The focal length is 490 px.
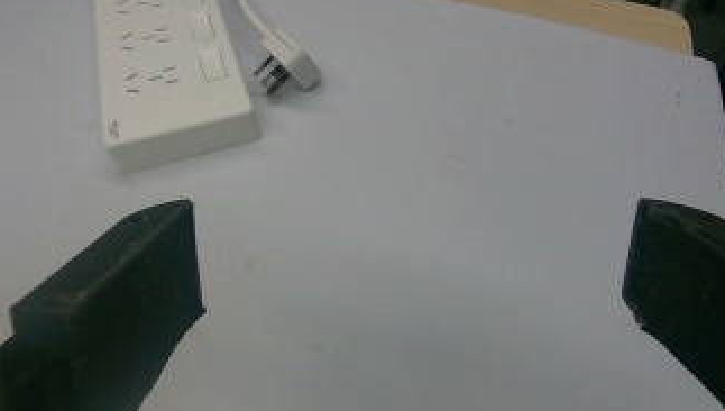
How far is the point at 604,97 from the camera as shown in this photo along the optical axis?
330 millimetres

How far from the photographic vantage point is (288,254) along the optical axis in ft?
0.849

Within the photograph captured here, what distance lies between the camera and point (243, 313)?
0.786 ft

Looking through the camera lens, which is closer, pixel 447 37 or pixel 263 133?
pixel 263 133

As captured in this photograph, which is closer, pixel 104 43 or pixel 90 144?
pixel 90 144

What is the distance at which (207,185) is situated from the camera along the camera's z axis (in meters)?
0.284

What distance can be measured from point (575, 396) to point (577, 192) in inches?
4.61

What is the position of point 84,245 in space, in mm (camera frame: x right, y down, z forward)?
(-148, 21, 260)

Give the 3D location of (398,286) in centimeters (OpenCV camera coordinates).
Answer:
(1.8, 4.1, 24.9)

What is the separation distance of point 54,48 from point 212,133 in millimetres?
175

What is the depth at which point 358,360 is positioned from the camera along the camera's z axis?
0.228m

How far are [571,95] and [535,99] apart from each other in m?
0.026

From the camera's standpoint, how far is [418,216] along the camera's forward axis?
0.896ft

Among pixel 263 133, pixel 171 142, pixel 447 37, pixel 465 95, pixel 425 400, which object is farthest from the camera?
pixel 447 37

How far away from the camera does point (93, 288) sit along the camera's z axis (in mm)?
64

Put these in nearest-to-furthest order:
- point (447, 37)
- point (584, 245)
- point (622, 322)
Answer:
point (622, 322) → point (584, 245) → point (447, 37)

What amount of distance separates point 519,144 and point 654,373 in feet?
0.475

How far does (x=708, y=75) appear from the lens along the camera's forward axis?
345 mm

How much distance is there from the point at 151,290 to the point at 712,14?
1927 mm

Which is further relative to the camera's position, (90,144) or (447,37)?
(447,37)

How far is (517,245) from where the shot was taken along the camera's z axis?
26.3cm

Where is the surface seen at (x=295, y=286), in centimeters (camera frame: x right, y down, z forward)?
(-3.4, 4.1, 24.8)

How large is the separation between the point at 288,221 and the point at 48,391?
8.24 inches
